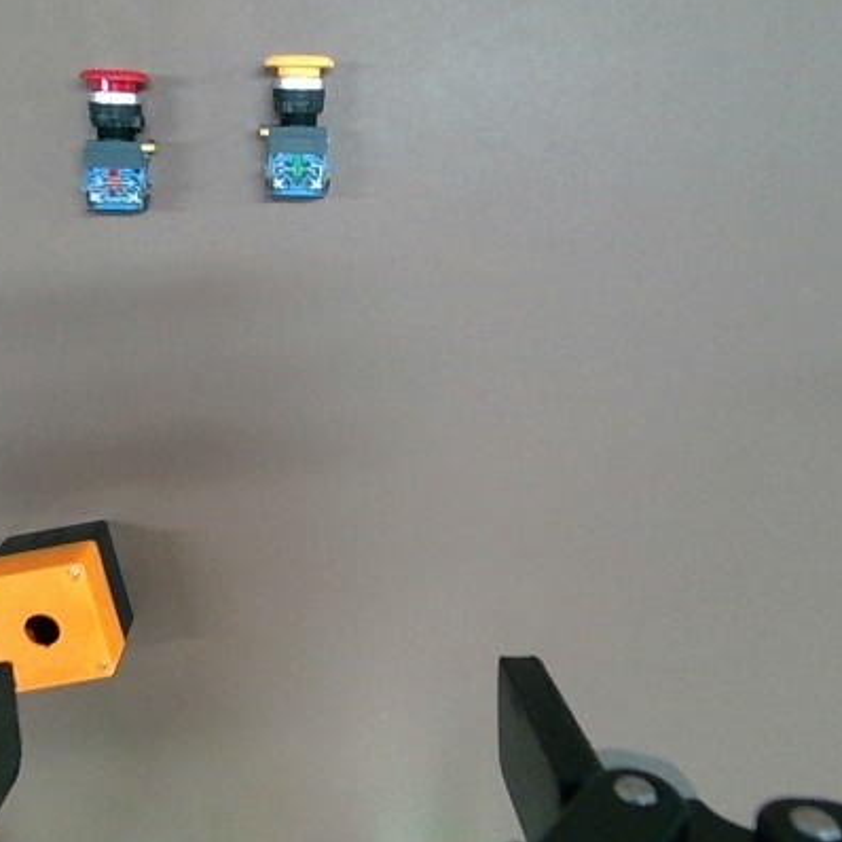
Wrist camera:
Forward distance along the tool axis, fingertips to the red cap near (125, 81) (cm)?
30.7
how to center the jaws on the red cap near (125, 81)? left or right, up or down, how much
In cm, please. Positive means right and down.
[-8.8, -18.7]
